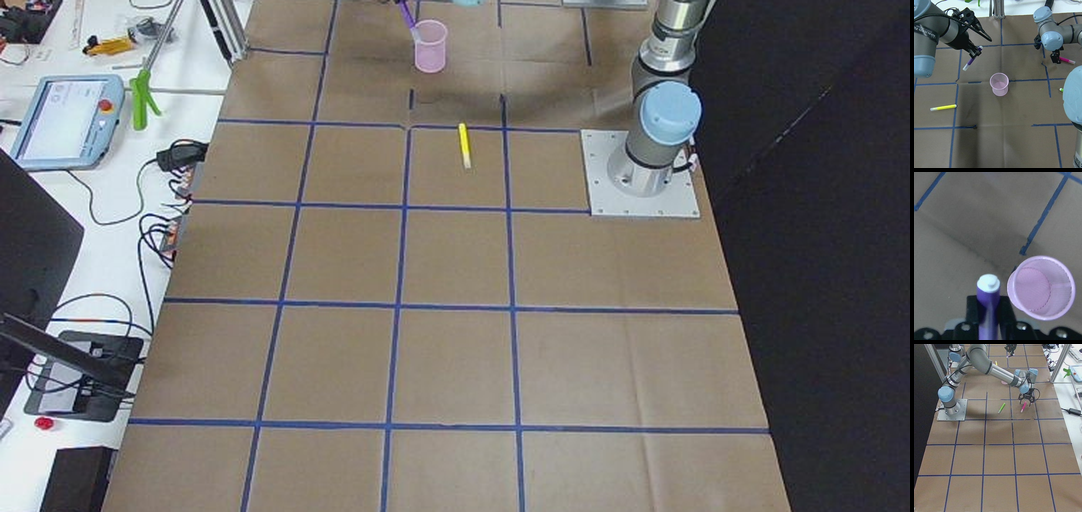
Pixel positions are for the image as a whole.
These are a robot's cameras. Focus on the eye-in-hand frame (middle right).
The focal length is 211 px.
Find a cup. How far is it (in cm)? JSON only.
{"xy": [1041, 304], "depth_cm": 38.3}
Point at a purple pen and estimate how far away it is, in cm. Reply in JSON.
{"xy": [987, 304], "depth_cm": 14.4}
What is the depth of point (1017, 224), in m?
0.44
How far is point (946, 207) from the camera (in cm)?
45.3
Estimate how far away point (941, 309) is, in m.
0.39
